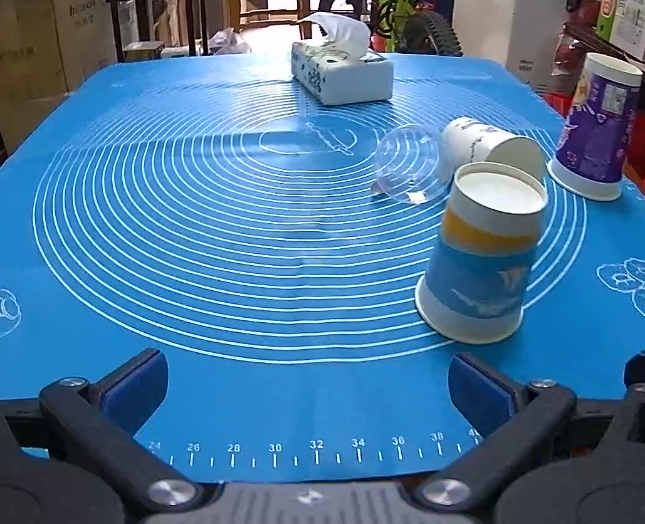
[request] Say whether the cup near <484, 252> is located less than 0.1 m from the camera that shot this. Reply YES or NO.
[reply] NO
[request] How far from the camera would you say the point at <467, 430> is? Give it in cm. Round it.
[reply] 21 cm
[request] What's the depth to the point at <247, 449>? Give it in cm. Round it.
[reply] 21 cm
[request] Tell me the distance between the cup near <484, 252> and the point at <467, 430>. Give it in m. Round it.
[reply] 0.09 m
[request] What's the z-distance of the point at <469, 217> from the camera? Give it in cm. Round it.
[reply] 22 cm
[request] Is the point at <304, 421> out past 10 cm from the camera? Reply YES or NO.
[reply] YES
